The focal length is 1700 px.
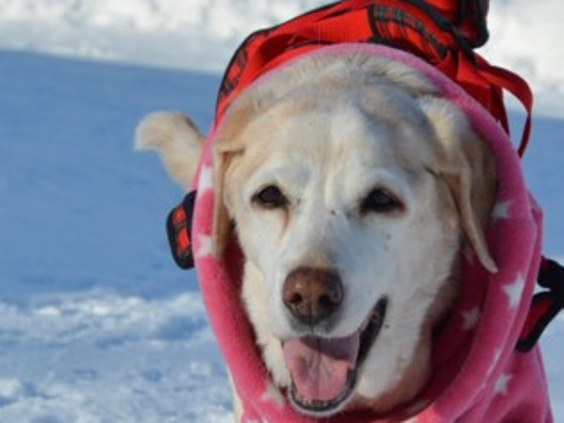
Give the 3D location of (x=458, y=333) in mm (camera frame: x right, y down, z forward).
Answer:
(307, 212, 2961)

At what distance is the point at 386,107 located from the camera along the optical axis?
2.91 metres

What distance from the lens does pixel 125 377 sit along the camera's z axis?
496 centimetres

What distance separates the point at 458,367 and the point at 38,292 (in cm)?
321

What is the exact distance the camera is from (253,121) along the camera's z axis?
2985mm

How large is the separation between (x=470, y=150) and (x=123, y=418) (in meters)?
1.94

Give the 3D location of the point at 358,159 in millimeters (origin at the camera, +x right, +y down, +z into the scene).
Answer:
(125, -86, 2782)

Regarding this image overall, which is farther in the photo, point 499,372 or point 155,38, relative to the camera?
point 155,38

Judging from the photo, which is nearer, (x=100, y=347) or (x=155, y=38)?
(x=100, y=347)

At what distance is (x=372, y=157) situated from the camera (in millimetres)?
2786

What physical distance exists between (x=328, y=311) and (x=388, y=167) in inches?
10.9

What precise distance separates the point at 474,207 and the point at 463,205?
0.04 metres

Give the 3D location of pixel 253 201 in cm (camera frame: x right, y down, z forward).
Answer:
(-5, -2, 286)

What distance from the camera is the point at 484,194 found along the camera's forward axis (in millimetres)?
2925

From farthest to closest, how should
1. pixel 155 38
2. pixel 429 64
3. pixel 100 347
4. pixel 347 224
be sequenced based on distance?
pixel 155 38 → pixel 100 347 → pixel 429 64 → pixel 347 224

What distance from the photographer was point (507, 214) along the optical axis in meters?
2.92

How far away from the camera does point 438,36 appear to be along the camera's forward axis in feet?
11.1

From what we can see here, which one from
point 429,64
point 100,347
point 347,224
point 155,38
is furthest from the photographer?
point 155,38

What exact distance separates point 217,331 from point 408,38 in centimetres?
80

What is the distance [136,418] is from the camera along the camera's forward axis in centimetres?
457

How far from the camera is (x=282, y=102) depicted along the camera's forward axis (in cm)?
297

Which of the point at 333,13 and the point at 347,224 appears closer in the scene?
the point at 347,224

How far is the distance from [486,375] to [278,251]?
411 millimetres
